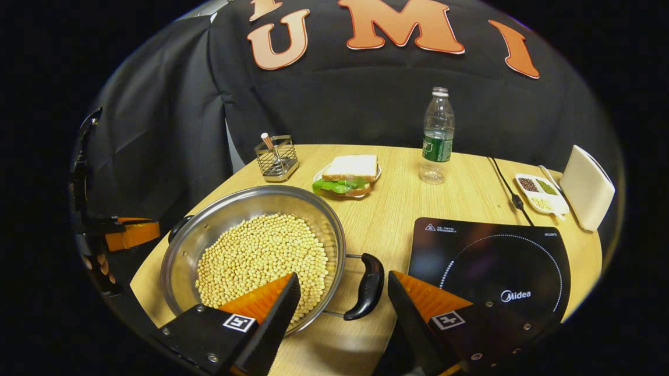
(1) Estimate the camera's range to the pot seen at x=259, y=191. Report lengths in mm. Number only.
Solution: 293
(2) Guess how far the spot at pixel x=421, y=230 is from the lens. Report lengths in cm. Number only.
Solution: 21.4
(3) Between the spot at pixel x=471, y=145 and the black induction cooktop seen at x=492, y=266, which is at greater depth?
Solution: spot at pixel x=471, y=145
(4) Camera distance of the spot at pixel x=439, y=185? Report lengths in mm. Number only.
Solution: 364
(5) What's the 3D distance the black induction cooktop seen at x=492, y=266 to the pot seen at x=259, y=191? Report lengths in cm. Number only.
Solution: 35.6
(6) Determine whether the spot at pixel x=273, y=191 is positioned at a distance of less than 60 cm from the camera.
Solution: yes
